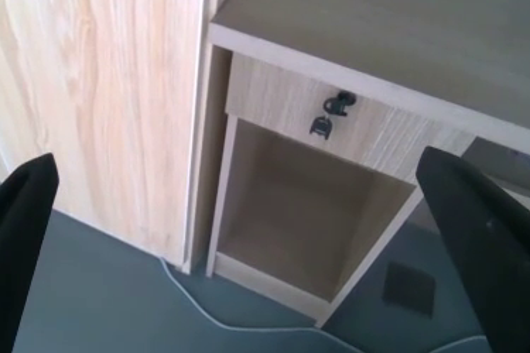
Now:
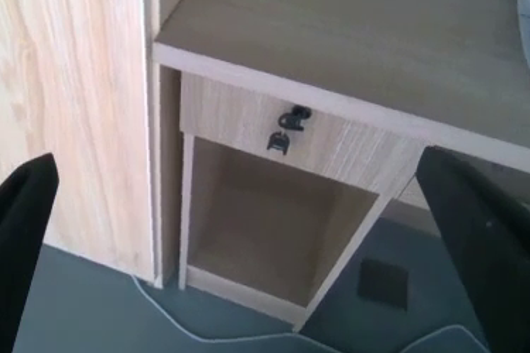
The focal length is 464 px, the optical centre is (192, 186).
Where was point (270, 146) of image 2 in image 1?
[313, 130]
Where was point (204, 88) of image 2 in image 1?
[253, 69]
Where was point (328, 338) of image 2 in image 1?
[350, 336]
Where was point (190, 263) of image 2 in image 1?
[219, 250]
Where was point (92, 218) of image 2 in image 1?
[130, 197]
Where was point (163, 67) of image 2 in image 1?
[215, 47]
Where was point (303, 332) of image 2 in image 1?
[325, 328]
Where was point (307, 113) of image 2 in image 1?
[352, 99]
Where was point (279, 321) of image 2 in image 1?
[302, 315]
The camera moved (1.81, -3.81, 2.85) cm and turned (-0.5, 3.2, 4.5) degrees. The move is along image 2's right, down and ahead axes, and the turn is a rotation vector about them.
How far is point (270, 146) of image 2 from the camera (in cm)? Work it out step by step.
In image 1: (313, 130)
Lens distortion: small
Corrected for the turn = (313, 130) rotated by (0.5, -3.2, -4.5) degrees = (281, 118)
Parallax in y = 118 - 146 = -28 px
Pixels from centre = 118 - 186 = -68 px
Depth = (focal length * move down - pixels from centre * move ahead) / parallax = (464 * (-3.81) - (-68) * 2.85) / (-28) = (-1767.84 - (-193.8)) / (-28) = -1574.04 / (-28) = 56.2 cm
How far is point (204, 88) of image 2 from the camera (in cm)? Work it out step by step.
In image 1: (253, 69)
Lens distortion: small
Corrected for the turn = (253, 69) rotated by (0.5, -3.2, -4.5) degrees = (217, 62)
Parallax in y = 62 - 88 = -26 px
Pixels from centre = 62 - 186 = -124 px
Depth = (focal length * move down - pixels from centre * move ahead) / parallax = (464 * (-3.81) - (-124) * 2.85) / (-26) = (-1767.84 - (-353.4)) / (-26) = -1414.44 / (-26) = 54.4 cm
